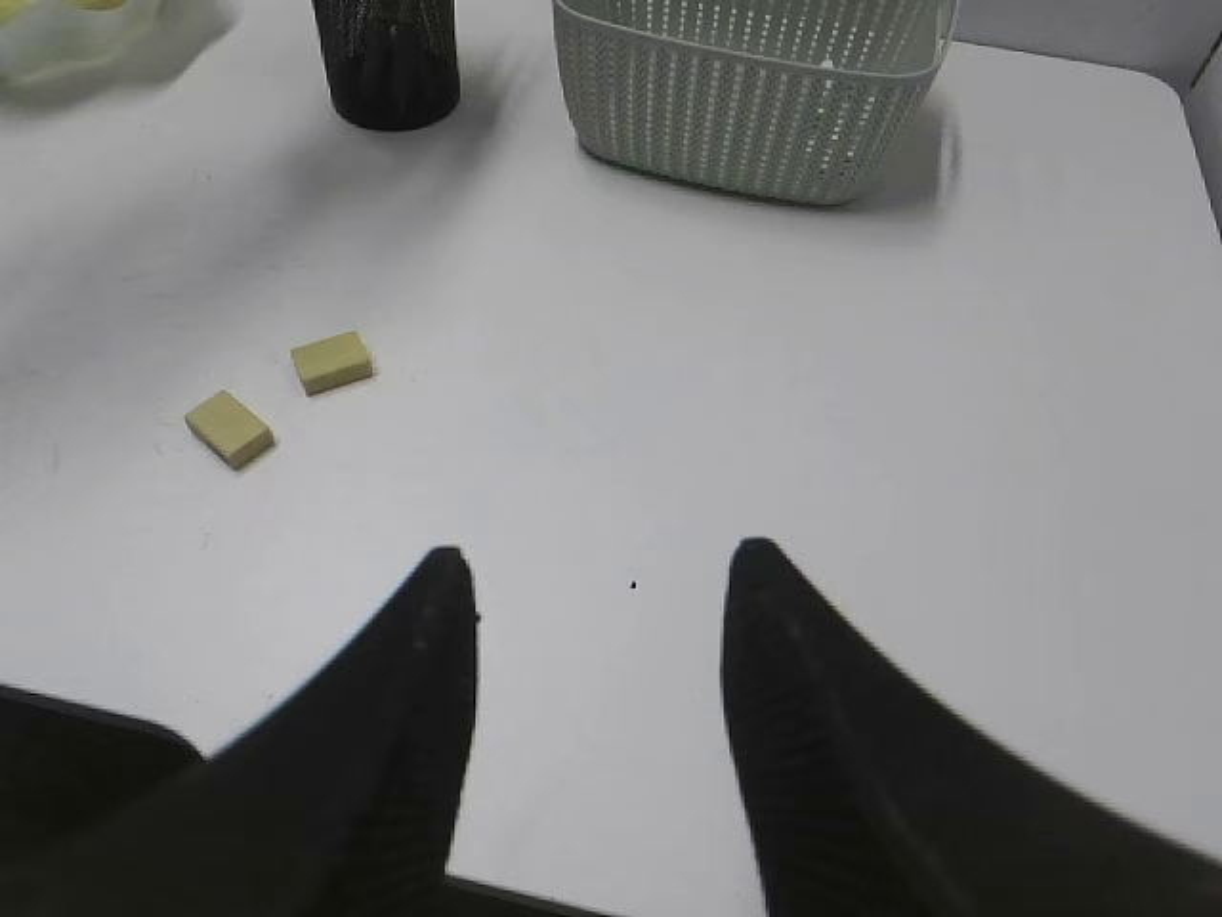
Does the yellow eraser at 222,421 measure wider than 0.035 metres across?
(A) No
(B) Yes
A
